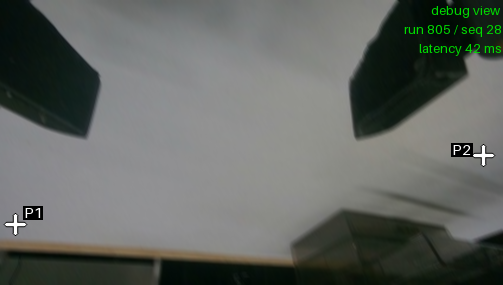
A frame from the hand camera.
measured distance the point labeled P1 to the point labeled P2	53.4 cm.
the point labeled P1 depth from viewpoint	30.1 cm.
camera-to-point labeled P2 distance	27.8 cm.
